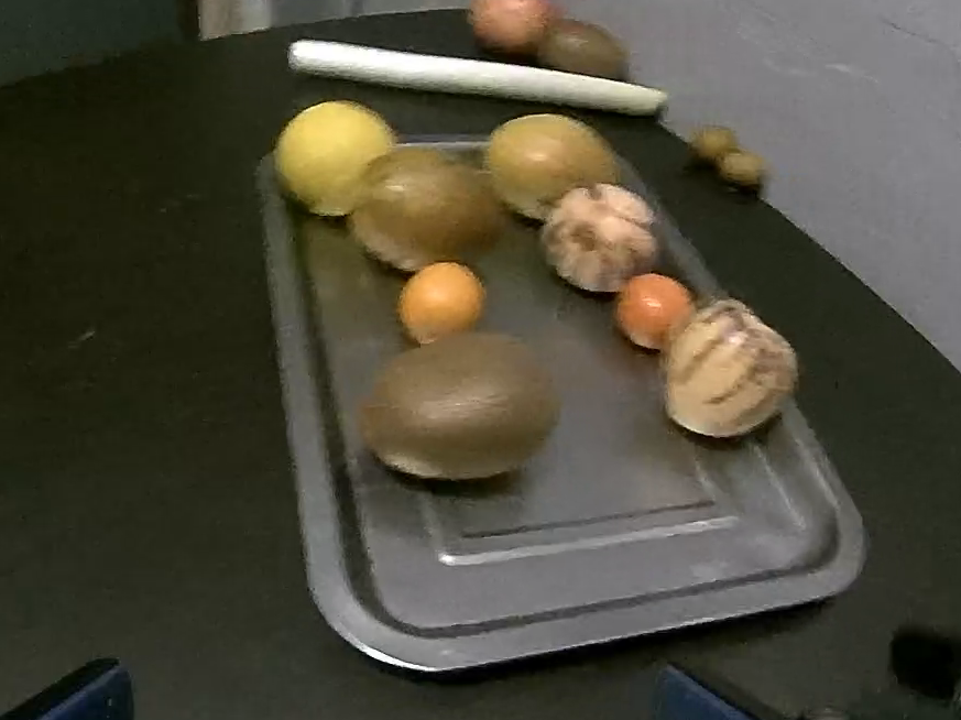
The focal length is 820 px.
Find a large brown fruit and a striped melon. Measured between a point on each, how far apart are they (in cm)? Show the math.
Large brown fruit: pixel (456, 405), depth ≈ 27.0 cm
Striped melon: pixel (728, 366), depth ≈ 29.4 cm
Gap across the image ≈ 10.9 cm
Depth gap = 29.4 − 27.0 = 2.4 cm
Total distance = √(gap across the image² + depth gap²) = √(10.9² + 2.4²) = 11.2 cm
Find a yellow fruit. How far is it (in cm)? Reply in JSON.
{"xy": [331, 154], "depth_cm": 36.5}
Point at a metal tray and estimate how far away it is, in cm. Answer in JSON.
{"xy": [605, 587], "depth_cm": 27.8}
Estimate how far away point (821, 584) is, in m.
0.267
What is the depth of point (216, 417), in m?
0.316
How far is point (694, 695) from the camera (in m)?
0.127
